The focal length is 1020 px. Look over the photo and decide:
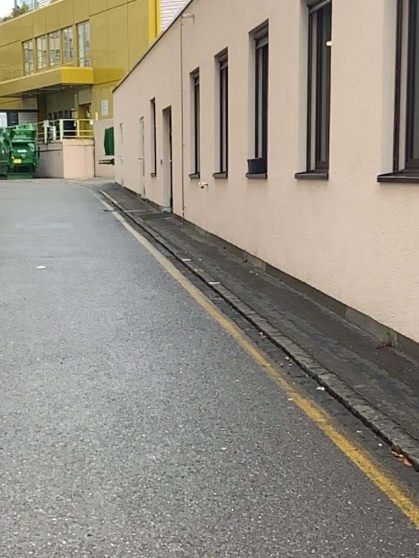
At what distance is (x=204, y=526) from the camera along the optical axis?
4075mm

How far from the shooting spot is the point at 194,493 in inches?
174

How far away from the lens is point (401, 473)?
4.88 metres

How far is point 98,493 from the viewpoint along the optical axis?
4.38m
